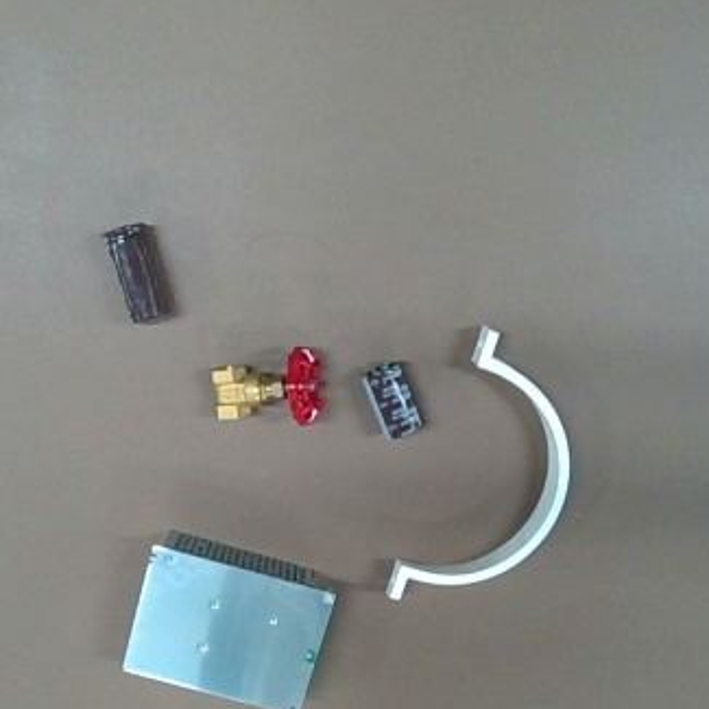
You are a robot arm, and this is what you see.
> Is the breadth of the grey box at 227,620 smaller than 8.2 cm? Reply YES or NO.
NO.
